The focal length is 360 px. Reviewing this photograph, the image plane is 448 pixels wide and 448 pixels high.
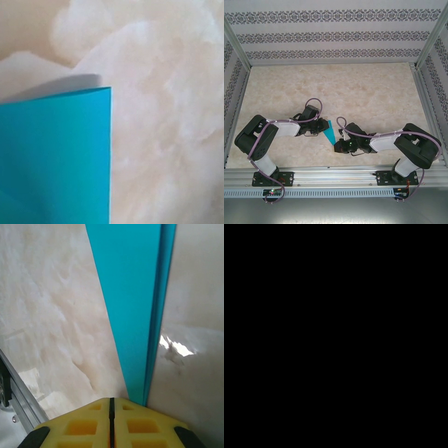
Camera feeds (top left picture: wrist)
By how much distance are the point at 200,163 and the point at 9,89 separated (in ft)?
0.333

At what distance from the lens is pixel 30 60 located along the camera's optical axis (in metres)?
0.083

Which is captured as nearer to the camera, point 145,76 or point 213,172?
point 145,76

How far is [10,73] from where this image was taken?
0.080 m

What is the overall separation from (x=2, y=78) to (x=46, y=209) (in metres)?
0.035

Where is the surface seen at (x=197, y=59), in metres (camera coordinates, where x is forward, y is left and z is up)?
(0.142, -0.031, 0.019)

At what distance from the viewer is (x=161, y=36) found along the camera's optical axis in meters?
0.122

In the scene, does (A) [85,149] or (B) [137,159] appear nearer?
(A) [85,149]

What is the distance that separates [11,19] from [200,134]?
9.9 cm

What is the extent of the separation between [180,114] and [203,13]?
0.037 metres

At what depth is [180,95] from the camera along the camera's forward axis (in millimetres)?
137

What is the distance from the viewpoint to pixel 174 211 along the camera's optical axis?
5.88 inches

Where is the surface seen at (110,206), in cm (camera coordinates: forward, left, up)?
(11.6, 0.1, -3.0)

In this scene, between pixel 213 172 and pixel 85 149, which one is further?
pixel 213 172

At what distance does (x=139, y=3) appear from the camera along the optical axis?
111 mm

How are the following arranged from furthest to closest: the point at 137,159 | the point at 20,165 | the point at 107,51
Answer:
the point at 137,159 → the point at 107,51 → the point at 20,165

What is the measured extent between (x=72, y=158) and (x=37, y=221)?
0.71 inches

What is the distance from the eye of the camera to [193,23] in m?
0.135

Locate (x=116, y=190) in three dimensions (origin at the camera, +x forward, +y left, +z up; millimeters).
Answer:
(118, -1, -25)

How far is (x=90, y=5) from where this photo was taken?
9.6 cm

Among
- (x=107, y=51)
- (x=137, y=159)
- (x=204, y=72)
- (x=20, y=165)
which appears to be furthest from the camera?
(x=204, y=72)

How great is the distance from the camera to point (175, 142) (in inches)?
5.52
